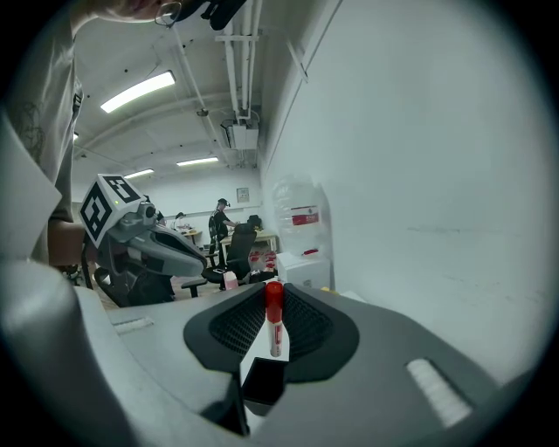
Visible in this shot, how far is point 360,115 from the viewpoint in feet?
1.25

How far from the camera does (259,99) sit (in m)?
1.99

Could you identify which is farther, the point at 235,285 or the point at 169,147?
the point at 169,147

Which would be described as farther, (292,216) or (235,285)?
(235,285)

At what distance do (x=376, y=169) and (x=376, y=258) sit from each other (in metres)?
0.33

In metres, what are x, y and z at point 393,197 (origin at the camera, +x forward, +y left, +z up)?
(0.338, -0.363, 0.070)

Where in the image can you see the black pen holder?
[261, 381]

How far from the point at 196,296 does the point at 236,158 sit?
4088 millimetres

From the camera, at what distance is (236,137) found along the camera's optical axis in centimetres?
241.9

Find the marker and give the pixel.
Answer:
(273,319)

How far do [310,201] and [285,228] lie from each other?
0.722 ft

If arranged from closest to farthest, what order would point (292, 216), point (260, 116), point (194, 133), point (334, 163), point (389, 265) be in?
point (389, 265) < point (334, 163) < point (292, 216) < point (260, 116) < point (194, 133)

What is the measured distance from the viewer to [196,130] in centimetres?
251.0

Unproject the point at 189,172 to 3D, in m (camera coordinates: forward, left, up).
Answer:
(3.984, 3.147, 1.670)

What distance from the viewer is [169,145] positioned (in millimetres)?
2699

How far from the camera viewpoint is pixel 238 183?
176.85 inches

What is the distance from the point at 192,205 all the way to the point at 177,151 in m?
1.85

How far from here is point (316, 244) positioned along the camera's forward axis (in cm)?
77.0

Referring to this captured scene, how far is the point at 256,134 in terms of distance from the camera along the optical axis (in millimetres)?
2385
